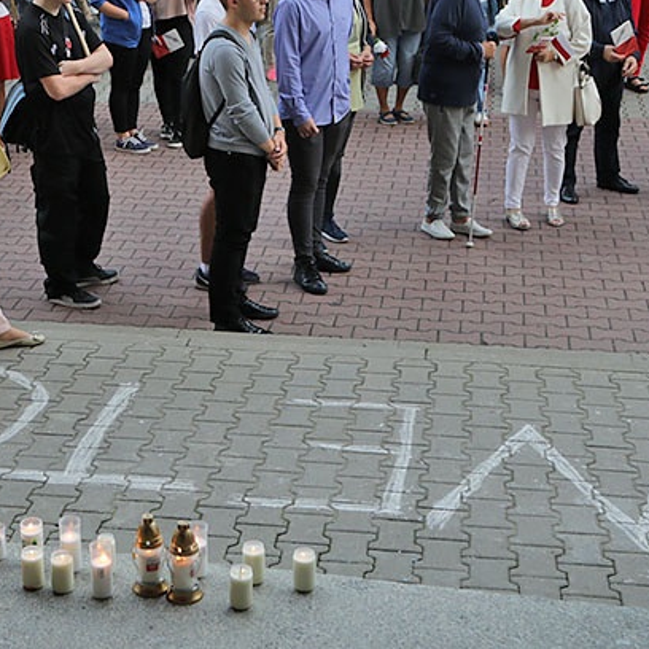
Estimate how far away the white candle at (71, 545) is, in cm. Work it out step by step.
Endpoints: (75, 514), (77, 570)
Physical size ~ 17.8 cm
Size in pixels = sqrt((77 - 75)**2 + (570 - 514)**2) = 56 px
Focal length ~ 1560 px
Depth = focal length * physical size / size in pixels = 1560 * 17.8 / 56 = 495.9 cm
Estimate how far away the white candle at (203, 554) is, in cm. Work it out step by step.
Endpoints: (196, 520), (204, 578)
Physical size ~ 18.3 cm
Size in pixels = sqrt((204 - 196)**2 + (578 - 520)**2) = 59 px
Depth = focal length * physical size / size in pixels = 1560 * 18.3 / 59 = 483.9 cm
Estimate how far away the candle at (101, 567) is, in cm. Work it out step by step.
Endpoints: (101, 534), (102, 600)
Physical size ~ 20.4 cm
Size in pixels = sqrt((102 - 101)**2 + (600 - 534)**2) = 66 px
Depth = focal length * physical size / size in pixels = 1560 * 20.4 / 66 = 482.2 cm
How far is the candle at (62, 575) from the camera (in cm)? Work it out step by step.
Endpoints: (61, 548), (62, 595)
Physical size ~ 14.6 cm
Size in pixels = sqrt((62 - 61)**2 + (595 - 548)**2) = 47 px
Depth = focal length * physical size / size in pixels = 1560 * 14.6 / 47 = 484.6 cm
